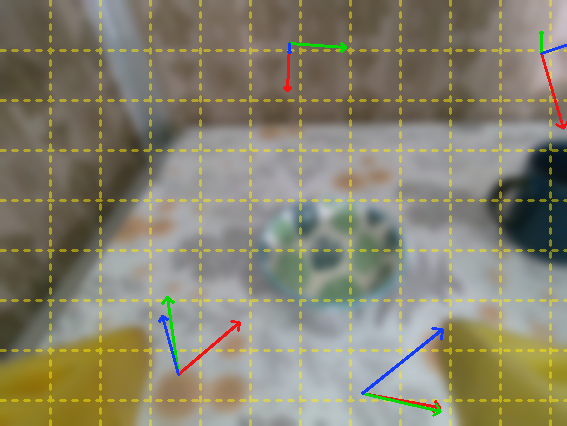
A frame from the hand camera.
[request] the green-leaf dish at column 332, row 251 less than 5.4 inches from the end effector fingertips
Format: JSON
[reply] {"answer": false}
